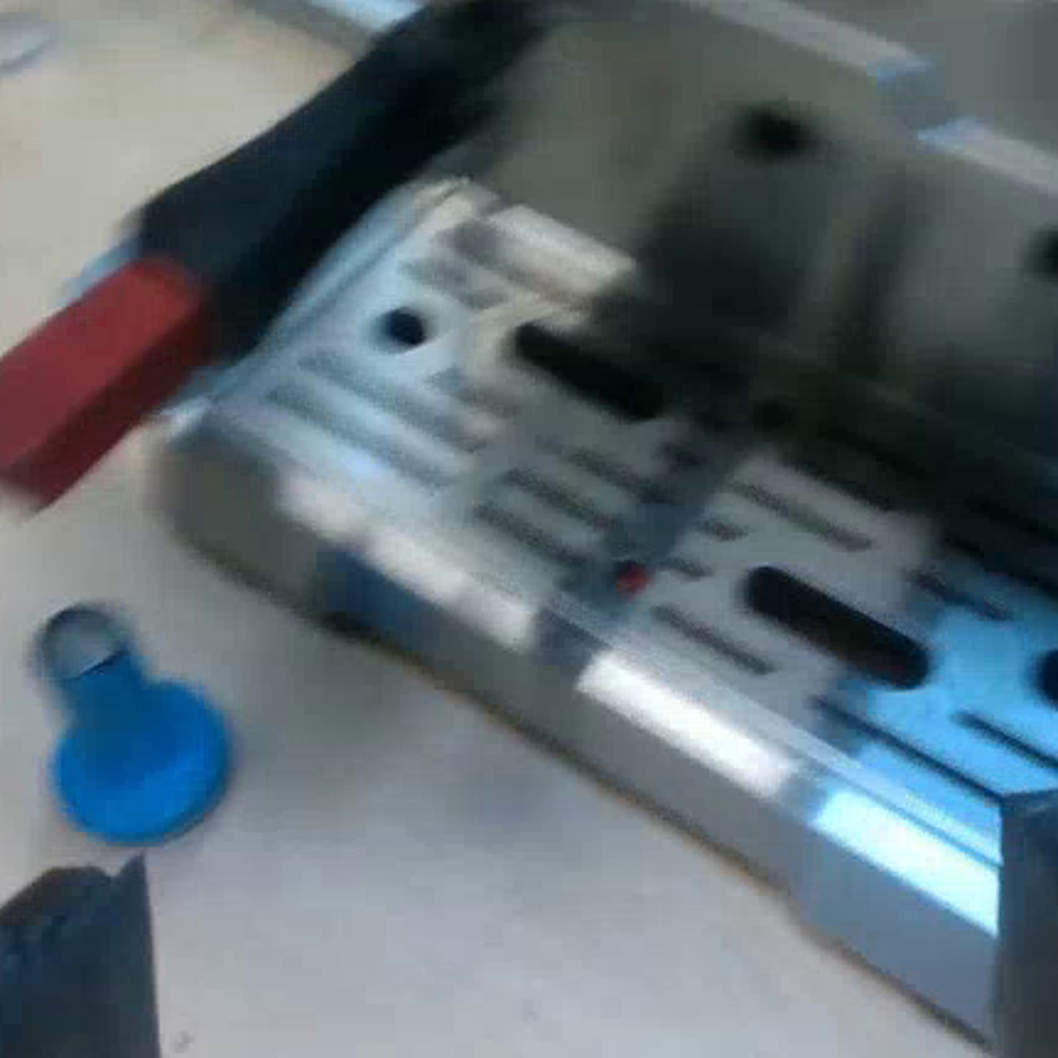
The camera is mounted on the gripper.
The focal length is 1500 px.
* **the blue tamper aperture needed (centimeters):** 4.0
